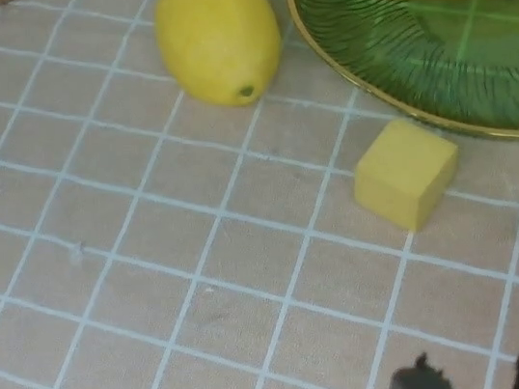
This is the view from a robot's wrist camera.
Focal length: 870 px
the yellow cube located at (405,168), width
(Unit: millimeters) 42 millimeters
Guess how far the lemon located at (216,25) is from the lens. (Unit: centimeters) 46.1 centimeters
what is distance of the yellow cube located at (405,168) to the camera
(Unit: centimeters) 41.8 centimeters
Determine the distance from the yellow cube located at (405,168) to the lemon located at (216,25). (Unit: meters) 0.124 meters
